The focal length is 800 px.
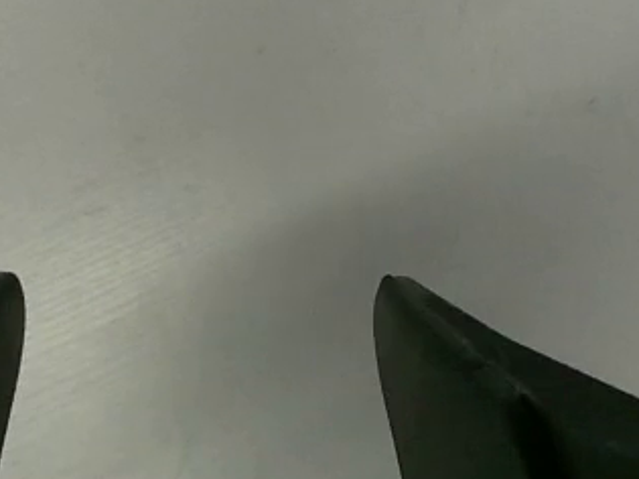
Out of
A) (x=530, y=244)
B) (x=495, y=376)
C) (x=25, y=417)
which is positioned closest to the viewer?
(x=495, y=376)

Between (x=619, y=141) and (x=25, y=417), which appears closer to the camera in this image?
(x=25, y=417)

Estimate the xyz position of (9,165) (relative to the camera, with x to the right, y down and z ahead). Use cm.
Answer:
(-12.1, -2.9, 29.8)

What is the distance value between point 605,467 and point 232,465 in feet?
0.824

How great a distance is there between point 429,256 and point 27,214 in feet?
0.510

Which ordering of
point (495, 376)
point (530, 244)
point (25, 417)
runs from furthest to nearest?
point (530, 244) → point (25, 417) → point (495, 376)

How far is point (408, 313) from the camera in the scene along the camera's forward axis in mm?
127

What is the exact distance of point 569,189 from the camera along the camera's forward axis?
12.69 inches

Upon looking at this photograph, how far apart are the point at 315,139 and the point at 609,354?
0.448 ft

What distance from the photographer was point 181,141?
0.306 metres

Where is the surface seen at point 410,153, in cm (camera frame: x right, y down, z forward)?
(3.4, -3.4, 31.6)

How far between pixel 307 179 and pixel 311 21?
2.48 inches

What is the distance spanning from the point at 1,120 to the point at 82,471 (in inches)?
5.46

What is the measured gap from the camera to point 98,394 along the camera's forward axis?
29.9 centimetres

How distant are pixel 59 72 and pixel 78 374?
118 mm

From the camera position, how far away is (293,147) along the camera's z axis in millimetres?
311

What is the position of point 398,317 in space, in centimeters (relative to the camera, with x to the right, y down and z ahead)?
(1.2, 1.2, 13.5)

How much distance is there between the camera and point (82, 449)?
29.8 cm

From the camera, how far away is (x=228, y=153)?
12.12 inches

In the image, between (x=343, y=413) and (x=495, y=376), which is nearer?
(x=495, y=376)

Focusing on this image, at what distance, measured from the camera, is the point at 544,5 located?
1.065 ft

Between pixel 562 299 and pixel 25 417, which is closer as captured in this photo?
pixel 25 417

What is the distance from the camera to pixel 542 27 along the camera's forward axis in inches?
12.76
